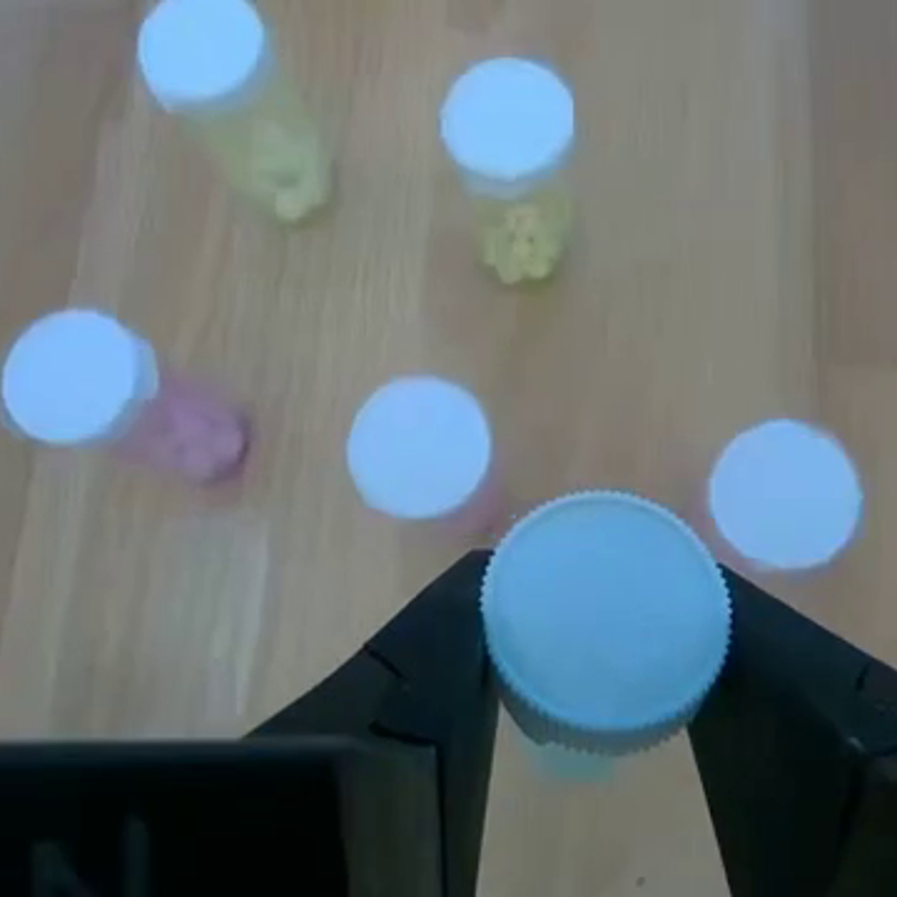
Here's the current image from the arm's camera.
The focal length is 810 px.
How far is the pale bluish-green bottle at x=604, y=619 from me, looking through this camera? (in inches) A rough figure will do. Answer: About 3 in
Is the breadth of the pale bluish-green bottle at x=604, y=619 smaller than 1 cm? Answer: Nope
